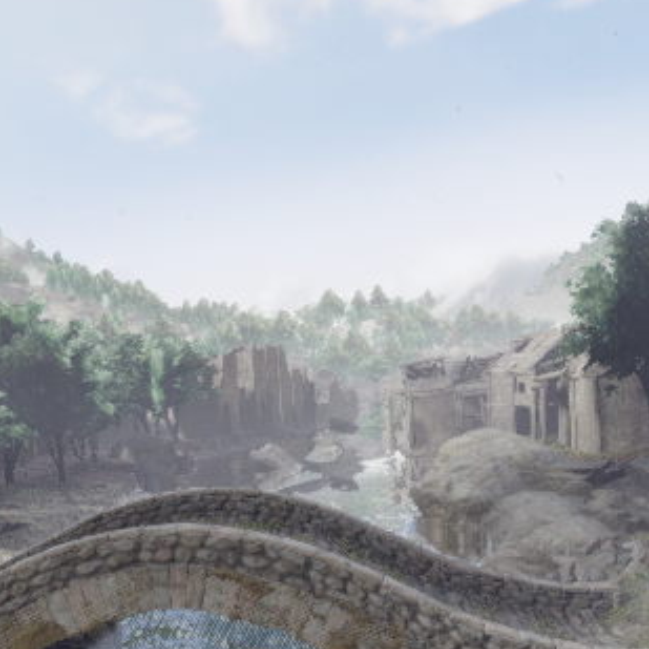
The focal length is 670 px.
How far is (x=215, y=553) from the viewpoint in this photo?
1328cm

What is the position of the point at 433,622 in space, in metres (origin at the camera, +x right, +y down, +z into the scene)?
(2.14, 5.96, 13.03)

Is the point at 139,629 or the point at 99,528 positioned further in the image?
the point at 139,629

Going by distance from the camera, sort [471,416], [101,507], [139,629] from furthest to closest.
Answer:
[471,416] → [101,507] → [139,629]

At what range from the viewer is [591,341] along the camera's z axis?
32.0 metres

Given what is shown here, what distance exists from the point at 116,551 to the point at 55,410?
34.9 meters

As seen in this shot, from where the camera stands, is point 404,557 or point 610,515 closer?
point 404,557

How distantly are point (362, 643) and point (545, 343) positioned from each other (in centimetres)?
4898

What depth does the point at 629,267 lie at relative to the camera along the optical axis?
1315 inches

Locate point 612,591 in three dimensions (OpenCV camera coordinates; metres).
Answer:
(7.12, 6.70, 16.47)

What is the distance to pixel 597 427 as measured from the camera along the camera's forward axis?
135 feet

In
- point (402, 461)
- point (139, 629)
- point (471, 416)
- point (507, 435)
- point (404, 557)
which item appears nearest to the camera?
point (404, 557)

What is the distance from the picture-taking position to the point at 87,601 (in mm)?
13321

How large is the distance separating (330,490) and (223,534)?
3990 centimetres

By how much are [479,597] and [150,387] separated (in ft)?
175

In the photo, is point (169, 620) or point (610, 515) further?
point (610, 515)

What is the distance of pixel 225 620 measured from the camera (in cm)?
2207

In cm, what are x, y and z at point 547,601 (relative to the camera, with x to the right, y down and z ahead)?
(555, 701, 1657)

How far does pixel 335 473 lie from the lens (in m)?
61.7

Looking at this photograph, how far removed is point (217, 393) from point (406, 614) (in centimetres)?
6626

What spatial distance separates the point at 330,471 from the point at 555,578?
142ft

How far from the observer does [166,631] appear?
20.9m

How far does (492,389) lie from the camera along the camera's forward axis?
5875cm
